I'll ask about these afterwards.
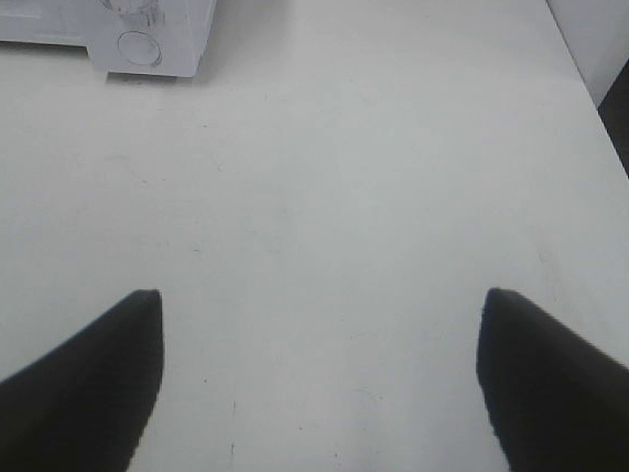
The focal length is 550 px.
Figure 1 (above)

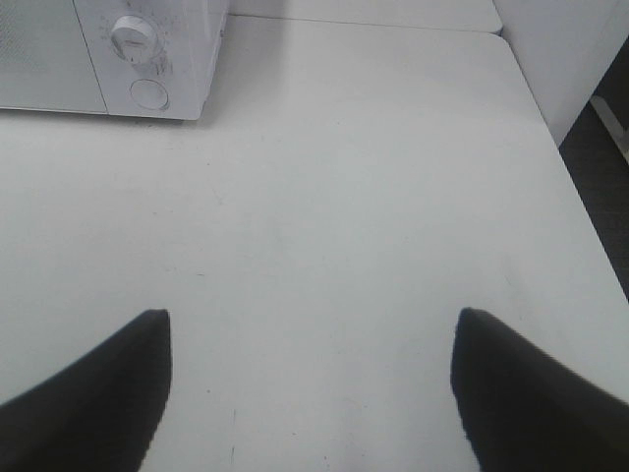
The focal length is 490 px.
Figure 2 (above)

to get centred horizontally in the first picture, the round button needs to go right.
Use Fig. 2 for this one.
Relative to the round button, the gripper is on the right.
